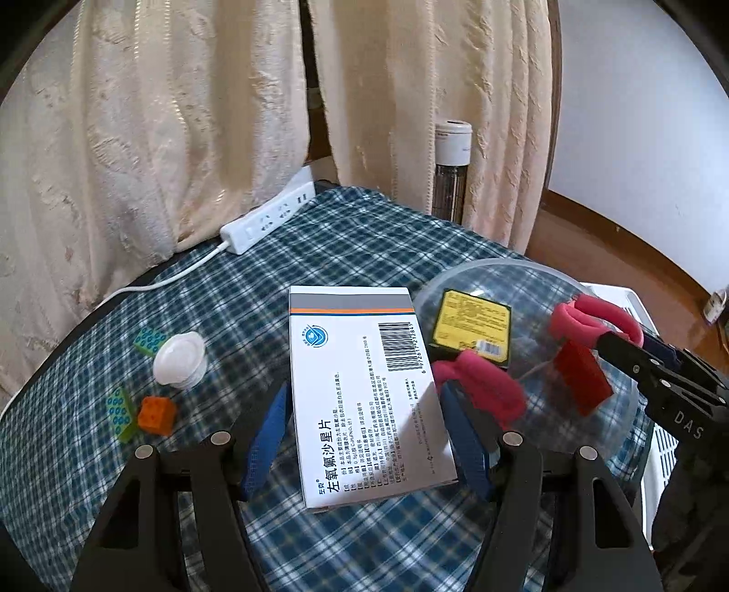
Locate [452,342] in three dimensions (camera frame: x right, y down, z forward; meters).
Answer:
(0.064, 0.025, 0.199)

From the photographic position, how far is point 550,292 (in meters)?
0.274

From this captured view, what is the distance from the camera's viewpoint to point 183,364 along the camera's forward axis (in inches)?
8.84

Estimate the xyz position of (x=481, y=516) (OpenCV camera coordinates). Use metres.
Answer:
(0.078, 0.140, 0.139)

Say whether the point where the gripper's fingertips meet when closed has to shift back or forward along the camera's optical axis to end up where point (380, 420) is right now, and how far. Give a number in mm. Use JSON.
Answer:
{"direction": "back", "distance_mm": 24}

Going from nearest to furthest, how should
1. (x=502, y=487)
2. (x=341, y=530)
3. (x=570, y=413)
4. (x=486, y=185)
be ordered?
(x=502, y=487) < (x=341, y=530) < (x=570, y=413) < (x=486, y=185)

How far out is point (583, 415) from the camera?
0.173 meters

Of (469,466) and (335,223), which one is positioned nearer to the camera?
(469,466)

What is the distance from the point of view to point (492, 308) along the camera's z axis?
221mm

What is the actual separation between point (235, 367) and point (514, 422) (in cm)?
24.9

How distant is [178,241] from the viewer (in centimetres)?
37.9

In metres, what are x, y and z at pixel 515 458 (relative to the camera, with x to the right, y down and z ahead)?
(0.043, 0.043, 0.063)

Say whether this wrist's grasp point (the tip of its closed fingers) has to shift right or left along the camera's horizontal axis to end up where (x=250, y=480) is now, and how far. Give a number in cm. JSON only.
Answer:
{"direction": "left", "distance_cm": 3.3}

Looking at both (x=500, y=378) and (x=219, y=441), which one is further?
(x=500, y=378)

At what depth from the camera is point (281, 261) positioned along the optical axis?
356 millimetres

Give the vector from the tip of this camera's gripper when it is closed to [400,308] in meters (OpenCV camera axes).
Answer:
(0.018, -0.035, 0.010)

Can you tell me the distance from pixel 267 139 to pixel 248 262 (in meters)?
0.173

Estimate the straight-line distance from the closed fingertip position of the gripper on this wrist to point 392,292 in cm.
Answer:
4.9

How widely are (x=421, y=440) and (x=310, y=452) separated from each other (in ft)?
0.147

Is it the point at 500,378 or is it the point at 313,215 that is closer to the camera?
the point at 500,378

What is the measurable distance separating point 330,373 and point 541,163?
143.2 cm

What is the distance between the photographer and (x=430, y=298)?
0.244m

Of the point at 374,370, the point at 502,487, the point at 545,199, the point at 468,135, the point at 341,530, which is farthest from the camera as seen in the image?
the point at 545,199

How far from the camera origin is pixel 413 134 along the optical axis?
0.458 metres

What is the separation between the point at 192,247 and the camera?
40.5 centimetres

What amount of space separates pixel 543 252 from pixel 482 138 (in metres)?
1.213

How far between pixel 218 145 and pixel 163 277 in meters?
0.233
